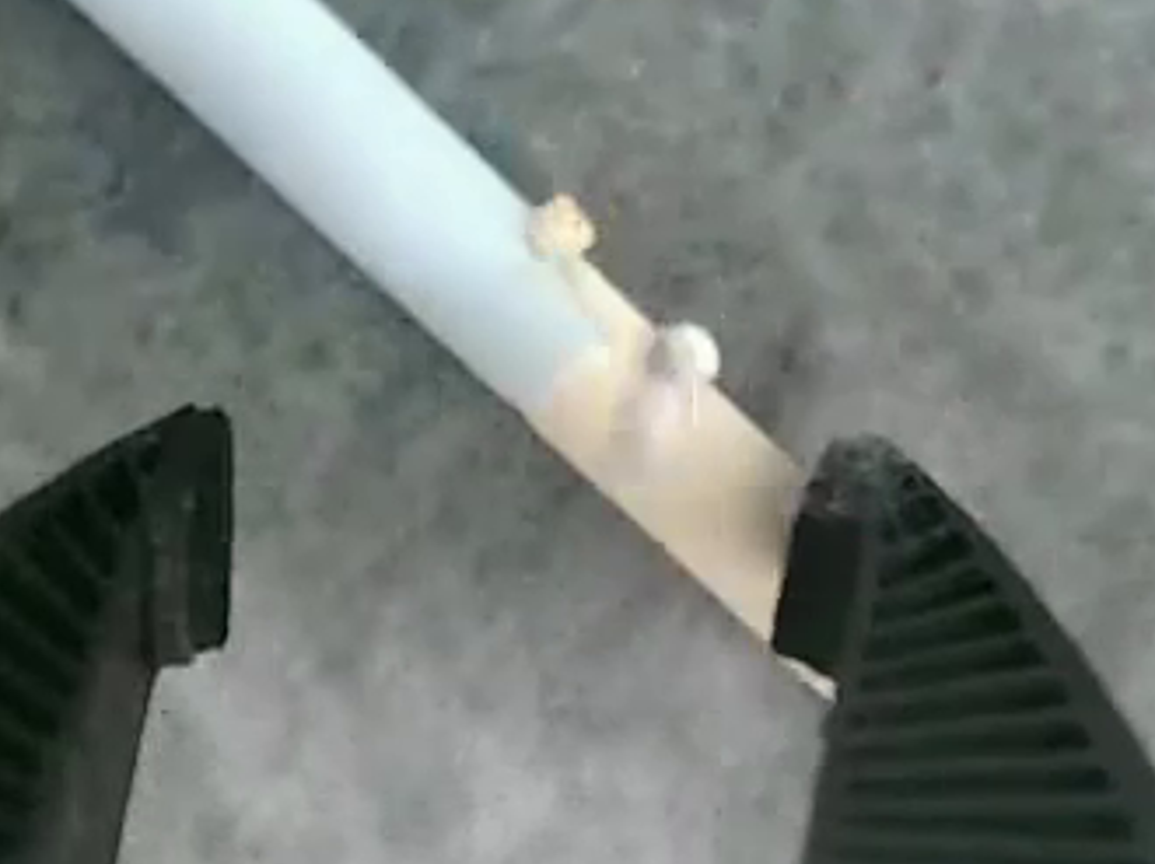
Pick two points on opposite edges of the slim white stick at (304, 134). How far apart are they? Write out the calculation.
Real size ≈ 1.2 cm
Endpoints: (266, 177), (375, 58)
Apparent size = √((375 − 266)² + (177 − 58)²) = 161 px
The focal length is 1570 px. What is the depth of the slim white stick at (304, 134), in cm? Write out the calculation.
Distance from the camera = focal length × real size / apparent size = 1570 × 1.2 / 161 = 11.7 cm
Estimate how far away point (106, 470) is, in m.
0.11
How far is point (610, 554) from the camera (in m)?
0.13
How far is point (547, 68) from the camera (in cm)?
11.9
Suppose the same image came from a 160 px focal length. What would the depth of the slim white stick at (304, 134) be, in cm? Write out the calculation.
Distance from the camera = focal length × real size / apparent size = 160 × 1.2 / 161 = 1.2 cm
